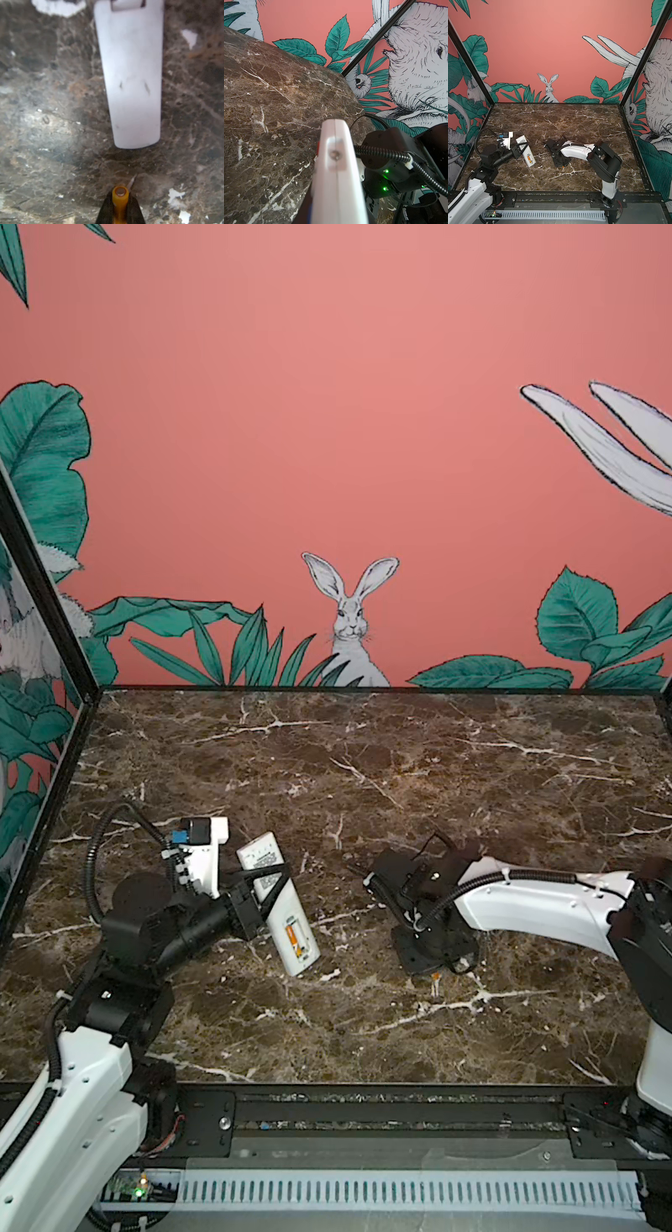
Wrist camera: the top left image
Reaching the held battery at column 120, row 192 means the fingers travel 2 millimeters right, 13 millimeters up and 1 millimeter back.
